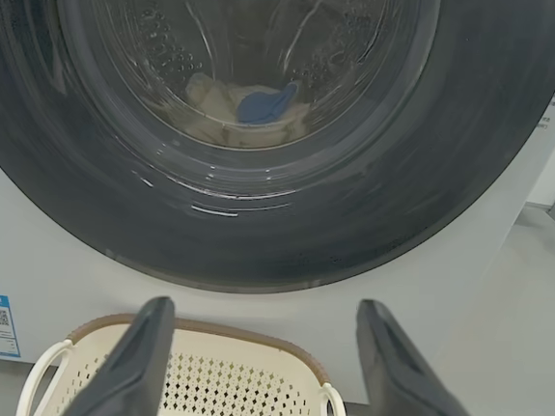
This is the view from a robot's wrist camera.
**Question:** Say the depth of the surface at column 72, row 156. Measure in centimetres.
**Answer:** around 42.3 centimetres

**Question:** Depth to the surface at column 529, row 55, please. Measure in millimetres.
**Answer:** around 384 millimetres

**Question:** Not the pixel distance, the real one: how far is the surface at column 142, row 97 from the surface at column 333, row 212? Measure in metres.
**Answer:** around 0.216 metres

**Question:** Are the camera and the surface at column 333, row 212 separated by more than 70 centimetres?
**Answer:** no

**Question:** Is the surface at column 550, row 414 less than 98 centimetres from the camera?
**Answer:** yes

